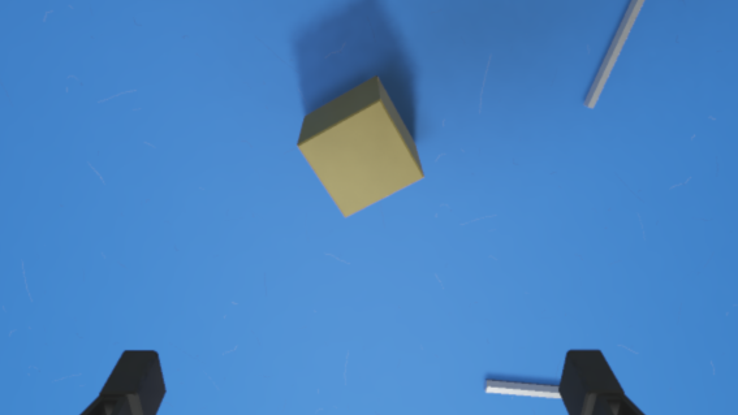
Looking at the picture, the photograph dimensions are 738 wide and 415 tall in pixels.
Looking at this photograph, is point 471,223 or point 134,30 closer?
point 134,30

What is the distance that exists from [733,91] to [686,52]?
38 mm

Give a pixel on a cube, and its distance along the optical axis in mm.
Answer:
(359, 147), 262 mm

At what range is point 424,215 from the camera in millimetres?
332

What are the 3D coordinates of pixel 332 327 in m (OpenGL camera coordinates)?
(-0.025, -0.081, -0.370)

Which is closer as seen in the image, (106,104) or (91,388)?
(106,104)

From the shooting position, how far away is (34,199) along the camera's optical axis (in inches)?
12.64

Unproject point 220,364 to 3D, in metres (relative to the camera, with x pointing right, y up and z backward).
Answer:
(-0.104, -0.110, -0.383)

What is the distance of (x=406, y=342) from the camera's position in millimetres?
378

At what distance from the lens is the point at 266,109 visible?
0.983 ft

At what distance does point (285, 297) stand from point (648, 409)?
286 mm

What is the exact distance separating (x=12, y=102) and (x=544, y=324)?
0.35 m

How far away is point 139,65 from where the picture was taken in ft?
0.94

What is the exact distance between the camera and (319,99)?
298mm

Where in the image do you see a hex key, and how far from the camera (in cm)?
[521,388], 39.0 cm

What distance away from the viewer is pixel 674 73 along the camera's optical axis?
296 mm

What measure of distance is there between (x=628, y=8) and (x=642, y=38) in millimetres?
20

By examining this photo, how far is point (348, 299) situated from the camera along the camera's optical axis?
0.36m
